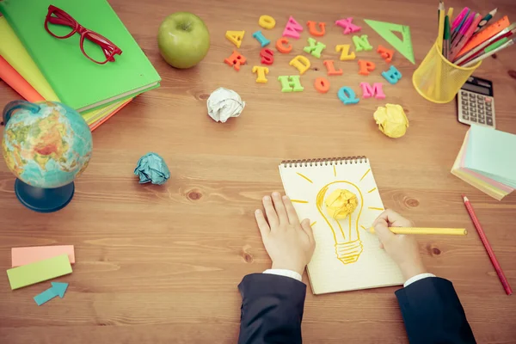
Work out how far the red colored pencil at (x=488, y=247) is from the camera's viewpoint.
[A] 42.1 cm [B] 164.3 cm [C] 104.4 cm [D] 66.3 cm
[C] 104.4 cm
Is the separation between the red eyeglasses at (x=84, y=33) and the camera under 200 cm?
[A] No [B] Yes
[B] Yes
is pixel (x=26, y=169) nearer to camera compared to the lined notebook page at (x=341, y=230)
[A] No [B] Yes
[B] Yes
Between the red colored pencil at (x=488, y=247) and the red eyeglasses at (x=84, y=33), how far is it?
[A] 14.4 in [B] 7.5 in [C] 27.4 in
[C] 27.4 in
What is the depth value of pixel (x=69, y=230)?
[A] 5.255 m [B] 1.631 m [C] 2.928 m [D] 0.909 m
[D] 0.909 m
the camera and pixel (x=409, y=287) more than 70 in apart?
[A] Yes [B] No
[B] No
